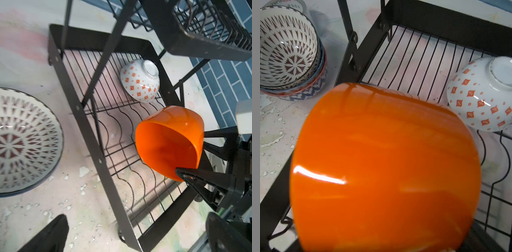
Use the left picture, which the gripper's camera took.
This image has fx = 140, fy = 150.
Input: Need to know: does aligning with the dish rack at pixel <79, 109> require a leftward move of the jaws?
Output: Yes
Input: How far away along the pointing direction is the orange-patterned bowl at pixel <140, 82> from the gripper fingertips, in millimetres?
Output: Roughly 311 mm ahead of the tips.
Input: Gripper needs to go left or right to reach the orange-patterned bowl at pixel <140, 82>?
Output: Right.
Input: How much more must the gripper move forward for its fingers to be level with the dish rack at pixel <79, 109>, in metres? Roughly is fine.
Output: 0.18 m.
